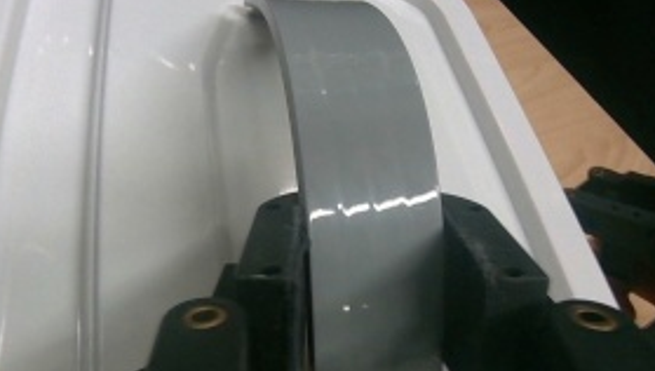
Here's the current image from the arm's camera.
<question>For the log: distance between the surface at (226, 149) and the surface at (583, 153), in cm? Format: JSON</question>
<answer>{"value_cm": 39.7}</answer>
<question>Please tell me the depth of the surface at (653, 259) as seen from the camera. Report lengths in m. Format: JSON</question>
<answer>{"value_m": 0.221}</answer>
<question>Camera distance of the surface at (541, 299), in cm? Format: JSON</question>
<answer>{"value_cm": 7.3}</answer>
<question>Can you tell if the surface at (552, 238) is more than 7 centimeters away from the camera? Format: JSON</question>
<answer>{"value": true}</answer>
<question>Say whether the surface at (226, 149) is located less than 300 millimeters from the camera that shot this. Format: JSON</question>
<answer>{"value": true}</answer>
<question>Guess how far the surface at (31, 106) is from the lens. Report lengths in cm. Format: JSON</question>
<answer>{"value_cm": 13.9}</answer>
